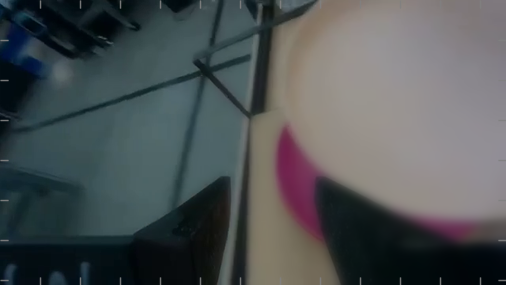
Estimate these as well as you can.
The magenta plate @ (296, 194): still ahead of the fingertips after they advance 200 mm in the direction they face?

no

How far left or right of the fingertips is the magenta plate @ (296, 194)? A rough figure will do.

right by 37 mm

